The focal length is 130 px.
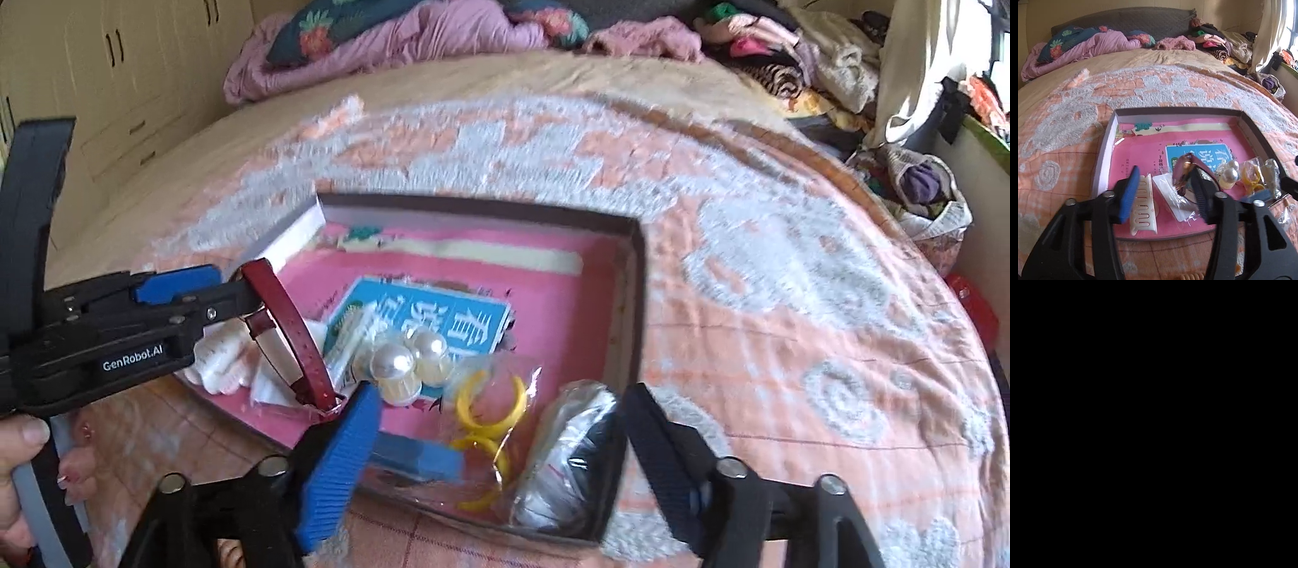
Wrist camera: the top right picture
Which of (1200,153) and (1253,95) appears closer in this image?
(1200,153)

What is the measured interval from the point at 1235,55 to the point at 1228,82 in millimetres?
1159

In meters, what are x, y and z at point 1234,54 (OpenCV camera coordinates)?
(0.910, -1.025, 1.143)

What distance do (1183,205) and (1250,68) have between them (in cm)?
175.8

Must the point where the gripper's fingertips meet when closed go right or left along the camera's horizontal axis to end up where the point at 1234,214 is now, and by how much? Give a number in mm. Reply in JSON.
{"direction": "right", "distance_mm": 34}

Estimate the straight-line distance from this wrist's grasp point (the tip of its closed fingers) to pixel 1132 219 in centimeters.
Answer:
5.9

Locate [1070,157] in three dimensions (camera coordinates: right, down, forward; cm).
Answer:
(-15.8, 3.2, 20.2)

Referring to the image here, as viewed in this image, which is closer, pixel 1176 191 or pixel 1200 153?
pixel 1176 191

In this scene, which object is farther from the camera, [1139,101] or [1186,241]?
[1139,101]

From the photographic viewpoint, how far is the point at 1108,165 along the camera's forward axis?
0.200 meters

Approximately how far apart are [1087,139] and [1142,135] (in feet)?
0.368

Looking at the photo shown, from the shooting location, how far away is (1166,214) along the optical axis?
15.3 centimetres

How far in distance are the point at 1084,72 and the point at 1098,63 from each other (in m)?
0.328

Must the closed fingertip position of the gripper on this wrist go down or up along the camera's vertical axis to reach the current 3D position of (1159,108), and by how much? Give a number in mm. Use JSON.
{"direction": "up", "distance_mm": 95}

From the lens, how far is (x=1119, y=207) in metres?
0.067

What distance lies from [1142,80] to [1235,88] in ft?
1.282

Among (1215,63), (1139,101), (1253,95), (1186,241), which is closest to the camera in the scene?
(1186,241)

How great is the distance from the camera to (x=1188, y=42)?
3.401ft

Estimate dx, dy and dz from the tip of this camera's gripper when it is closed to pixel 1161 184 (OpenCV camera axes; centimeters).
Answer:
(-0.1, 2.6, 3.4)

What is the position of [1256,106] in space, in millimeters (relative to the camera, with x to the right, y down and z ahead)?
(361, -124, 377)

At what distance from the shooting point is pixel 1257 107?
369 millimetres

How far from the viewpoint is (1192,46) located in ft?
3.437

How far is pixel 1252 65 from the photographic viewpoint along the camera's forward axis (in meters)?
1.110

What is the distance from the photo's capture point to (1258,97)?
428 mm

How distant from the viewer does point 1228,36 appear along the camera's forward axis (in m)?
1.154

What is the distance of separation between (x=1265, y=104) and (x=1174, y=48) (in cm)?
106.6

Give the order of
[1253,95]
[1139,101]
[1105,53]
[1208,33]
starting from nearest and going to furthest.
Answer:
[1139,101], [1253,95], [1105,53], [1208,33]
